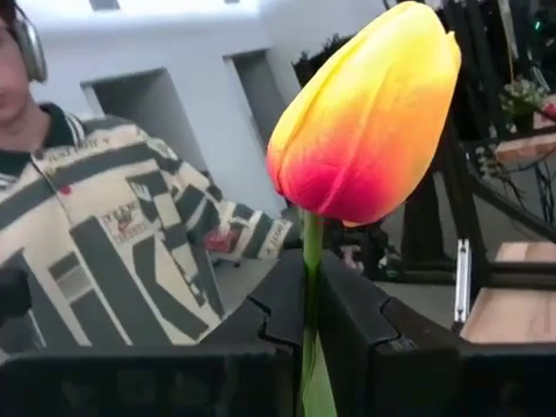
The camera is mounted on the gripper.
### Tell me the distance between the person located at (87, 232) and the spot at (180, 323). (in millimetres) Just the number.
240

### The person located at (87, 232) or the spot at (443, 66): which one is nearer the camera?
spot at (443, 66)

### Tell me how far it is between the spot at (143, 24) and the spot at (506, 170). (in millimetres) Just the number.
3275

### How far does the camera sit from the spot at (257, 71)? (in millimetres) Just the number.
4503

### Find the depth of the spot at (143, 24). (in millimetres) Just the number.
3443

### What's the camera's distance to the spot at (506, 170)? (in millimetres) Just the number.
1533

